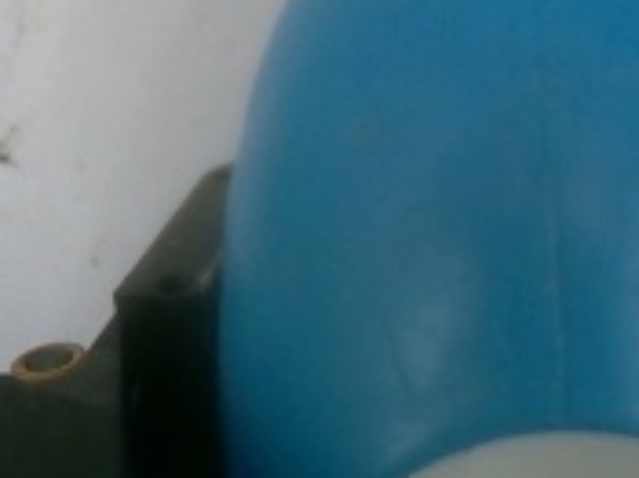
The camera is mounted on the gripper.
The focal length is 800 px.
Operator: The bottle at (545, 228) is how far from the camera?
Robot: I'd estimate 6.6 centimeters.
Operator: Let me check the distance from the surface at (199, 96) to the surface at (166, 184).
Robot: Around 3.0 centimeters.
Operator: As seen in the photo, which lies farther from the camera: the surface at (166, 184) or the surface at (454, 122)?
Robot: The surface at (166, 184) is further.
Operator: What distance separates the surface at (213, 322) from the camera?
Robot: 8.0 centimeters or so.
